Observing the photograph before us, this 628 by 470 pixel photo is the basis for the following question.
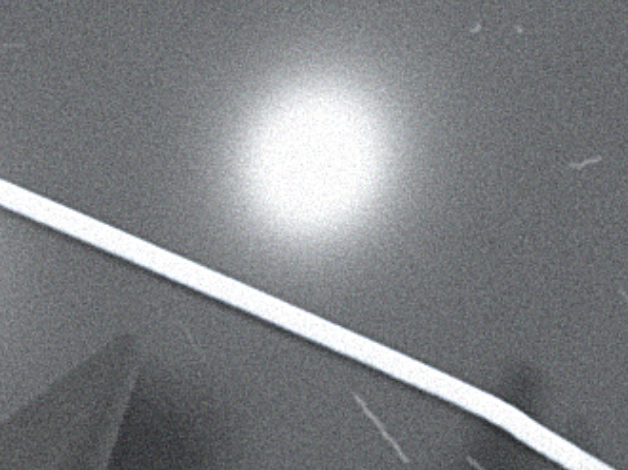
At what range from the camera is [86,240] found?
0.423 feet

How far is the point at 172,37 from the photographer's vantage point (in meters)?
0.148

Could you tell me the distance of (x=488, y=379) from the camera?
14.1 centimetres

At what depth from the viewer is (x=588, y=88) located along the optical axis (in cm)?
16.9

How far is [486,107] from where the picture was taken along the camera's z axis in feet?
0.526

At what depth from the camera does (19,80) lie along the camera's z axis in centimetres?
13.7

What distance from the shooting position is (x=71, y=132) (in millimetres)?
136
